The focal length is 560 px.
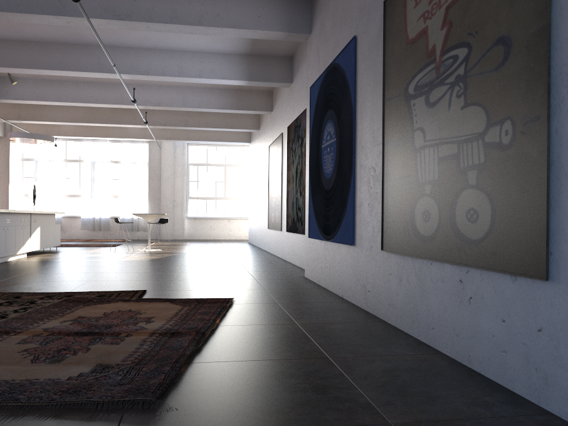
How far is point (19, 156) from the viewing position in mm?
20888

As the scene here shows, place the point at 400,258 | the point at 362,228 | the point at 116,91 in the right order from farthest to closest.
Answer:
the point at 116,91, the point at 362,228, the point at 400,258

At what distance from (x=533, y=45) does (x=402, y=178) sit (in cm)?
174

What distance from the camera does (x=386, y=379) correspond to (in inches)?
115

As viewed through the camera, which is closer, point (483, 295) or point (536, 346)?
point (536, 346)

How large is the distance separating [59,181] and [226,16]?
50.3 ft

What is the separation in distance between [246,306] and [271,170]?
847 cm

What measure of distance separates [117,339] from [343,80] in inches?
145

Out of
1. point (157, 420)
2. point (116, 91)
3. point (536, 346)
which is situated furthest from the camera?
point (116, 91)

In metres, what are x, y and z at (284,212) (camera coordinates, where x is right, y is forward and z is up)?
(0.01, 11.58, 0.01)

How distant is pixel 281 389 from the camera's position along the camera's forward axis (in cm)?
273

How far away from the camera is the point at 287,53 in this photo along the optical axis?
10.5 m

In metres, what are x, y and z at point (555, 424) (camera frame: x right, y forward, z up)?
(1.13, 2.27, -0.88)

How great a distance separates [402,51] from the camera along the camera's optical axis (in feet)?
13.9

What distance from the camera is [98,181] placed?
832 inches

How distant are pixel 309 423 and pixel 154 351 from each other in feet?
4.78

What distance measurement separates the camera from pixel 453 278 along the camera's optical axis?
11.1 ft

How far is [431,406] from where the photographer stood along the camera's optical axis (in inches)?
98.2

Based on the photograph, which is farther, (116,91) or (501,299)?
(116,91)

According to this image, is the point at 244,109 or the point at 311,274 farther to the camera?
the point at 244,109

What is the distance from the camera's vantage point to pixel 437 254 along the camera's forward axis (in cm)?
357

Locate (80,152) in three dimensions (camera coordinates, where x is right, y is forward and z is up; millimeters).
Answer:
(-7664, 21198, 2278)

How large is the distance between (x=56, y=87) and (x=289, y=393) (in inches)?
475
